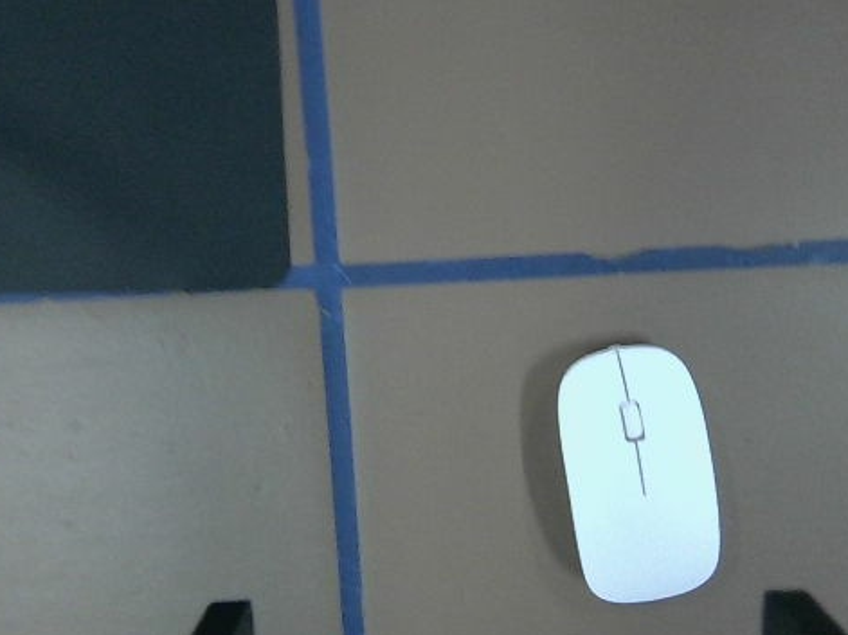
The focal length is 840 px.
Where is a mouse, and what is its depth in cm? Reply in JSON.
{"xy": [631, 418], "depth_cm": 32.4}
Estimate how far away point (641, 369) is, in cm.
32.7
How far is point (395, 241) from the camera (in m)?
0.333
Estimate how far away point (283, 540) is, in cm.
36.3
